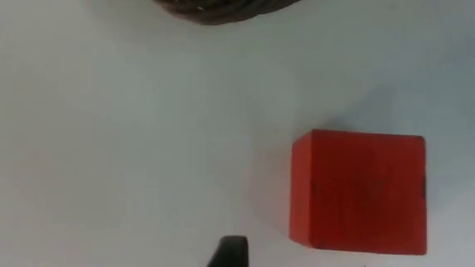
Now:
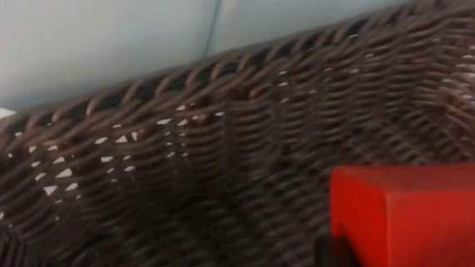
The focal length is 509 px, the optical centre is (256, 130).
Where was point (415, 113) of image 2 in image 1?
out of view
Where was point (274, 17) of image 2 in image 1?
out of view
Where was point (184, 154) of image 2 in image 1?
out of view
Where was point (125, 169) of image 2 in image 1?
out of view
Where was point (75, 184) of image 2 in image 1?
out of view
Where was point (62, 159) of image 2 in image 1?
out of view
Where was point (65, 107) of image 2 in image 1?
out of view
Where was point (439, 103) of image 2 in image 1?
out of view
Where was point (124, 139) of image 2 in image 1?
out of view
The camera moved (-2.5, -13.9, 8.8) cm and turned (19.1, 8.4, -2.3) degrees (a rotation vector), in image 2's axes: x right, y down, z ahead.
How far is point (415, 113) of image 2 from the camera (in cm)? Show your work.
Match in image 1: out of view, so can't triangulate
Depth by eye ~ 28.2 cm
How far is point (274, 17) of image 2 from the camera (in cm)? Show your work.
Match in image 1: out of view, so can't triangulate
Depth by eye ~ 29.5 cm
